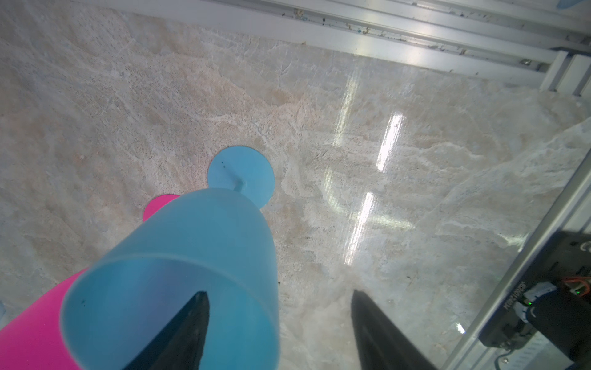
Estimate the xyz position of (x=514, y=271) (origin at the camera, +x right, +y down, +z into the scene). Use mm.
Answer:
(326, 111, 285)

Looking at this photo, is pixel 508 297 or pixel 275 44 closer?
pixel 275 44

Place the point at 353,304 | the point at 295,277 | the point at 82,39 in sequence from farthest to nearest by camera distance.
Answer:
the point at 295,277, the point at 82,39, the point at 353,304

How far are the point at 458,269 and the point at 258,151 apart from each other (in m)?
0.313

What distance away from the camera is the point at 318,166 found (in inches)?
8.99

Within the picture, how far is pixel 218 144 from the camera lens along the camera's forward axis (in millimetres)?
218

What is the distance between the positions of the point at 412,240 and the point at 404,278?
6.1cm

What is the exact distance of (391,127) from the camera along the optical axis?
8.42 inches

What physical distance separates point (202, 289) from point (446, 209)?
28.0 centimetres

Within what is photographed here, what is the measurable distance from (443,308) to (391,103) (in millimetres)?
305

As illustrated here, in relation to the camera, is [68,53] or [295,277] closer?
[68,53]

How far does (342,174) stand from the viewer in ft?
0.762

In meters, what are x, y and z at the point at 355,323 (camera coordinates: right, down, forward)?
(0.033, 0.057, 0.090)

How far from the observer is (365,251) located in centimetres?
27.1

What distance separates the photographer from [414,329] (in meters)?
0.328

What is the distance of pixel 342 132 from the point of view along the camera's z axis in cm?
21.5

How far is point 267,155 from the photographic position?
0.732 ft

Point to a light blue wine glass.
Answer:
(191, 250)
